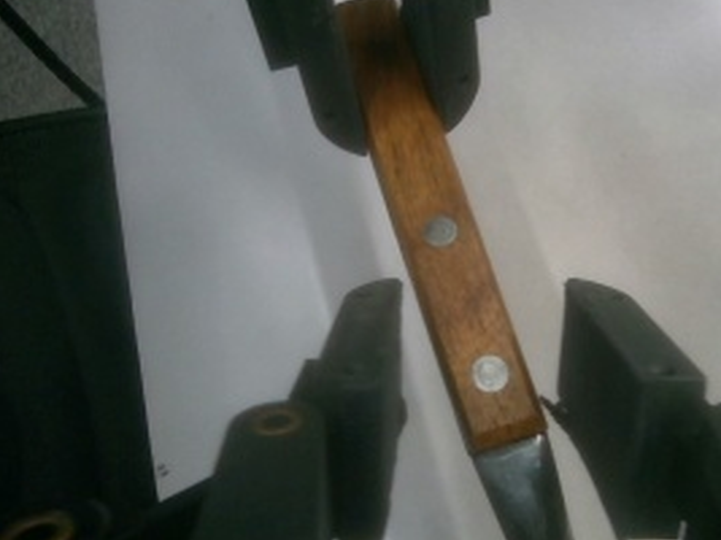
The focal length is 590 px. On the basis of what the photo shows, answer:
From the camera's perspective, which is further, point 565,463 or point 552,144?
point 552,144

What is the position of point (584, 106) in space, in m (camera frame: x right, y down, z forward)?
(0.069, -0.050, 0.174)

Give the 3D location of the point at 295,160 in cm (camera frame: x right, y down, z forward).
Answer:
(-1.8, -3.2, 17.5)

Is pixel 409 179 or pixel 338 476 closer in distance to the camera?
pixel 338 476

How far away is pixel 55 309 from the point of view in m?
0.212

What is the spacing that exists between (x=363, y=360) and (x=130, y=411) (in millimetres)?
147

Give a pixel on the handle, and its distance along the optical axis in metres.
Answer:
(452, 274), 0.098 metres

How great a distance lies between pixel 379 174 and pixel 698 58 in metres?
0.134

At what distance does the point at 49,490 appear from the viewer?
0.177 meters

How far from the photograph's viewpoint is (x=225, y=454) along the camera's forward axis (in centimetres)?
6.5

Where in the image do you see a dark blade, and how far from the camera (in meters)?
[527,517], 0.084 meters

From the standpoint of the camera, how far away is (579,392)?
0.086m

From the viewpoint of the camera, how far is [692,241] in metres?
0.155

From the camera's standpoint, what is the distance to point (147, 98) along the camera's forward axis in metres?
0.187

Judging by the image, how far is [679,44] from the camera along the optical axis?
0.181m

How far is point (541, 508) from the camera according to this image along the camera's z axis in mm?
84

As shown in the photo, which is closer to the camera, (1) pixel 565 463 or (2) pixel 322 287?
(1) pixel 565 463

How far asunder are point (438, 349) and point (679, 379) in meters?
0.039

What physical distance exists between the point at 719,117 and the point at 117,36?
191 mm
